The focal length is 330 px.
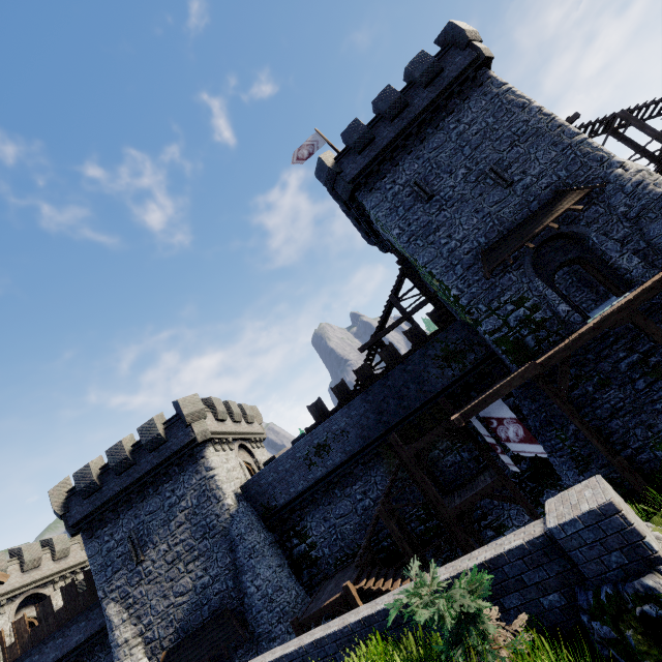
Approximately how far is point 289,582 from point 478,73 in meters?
30.4

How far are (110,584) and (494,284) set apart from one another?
28.2 meters

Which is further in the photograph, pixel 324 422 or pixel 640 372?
pixel 324 422

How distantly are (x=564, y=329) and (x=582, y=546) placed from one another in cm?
1331

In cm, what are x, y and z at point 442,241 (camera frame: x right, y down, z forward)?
(612, -492, 1822)

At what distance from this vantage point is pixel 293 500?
20.5m

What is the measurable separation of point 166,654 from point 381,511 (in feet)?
48.4

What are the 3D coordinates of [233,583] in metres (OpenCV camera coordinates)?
(-5.54, 14.33, 18.75)

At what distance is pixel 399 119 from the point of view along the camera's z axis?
19703 millimetres

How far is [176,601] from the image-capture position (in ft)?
62.4

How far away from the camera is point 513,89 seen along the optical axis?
1788 centimetres

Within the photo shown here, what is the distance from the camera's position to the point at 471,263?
57.3 feet

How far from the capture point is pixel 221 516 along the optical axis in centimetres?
1995

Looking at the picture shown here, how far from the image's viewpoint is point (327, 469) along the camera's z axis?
66.1 feet

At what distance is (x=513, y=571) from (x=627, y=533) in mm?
1790

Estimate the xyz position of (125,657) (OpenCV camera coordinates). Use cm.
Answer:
(-1139, 1810, 1836)

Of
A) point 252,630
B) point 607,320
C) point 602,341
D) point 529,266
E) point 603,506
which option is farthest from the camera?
point 252,630

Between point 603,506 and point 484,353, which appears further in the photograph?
point 484,353

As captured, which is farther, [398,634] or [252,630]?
[252,630]

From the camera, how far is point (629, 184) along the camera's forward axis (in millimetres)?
15039

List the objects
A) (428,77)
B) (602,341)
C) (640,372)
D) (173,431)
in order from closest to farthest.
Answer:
(640,372) < (602,341) < (428,77) < (173,431)

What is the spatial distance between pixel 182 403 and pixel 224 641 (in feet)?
42.4

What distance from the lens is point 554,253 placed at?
16750mm
